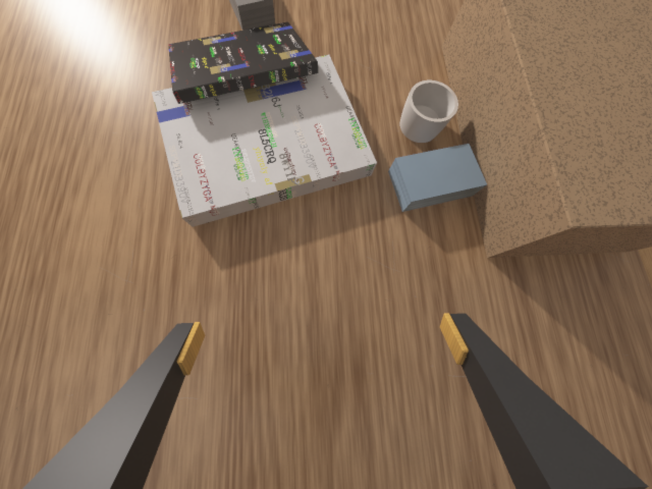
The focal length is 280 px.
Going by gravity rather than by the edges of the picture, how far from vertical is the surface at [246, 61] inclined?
71 degrees.
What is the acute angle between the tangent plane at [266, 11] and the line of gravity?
0 degrees.
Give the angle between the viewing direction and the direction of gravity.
16 degrees.
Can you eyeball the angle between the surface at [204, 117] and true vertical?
90 degrees.
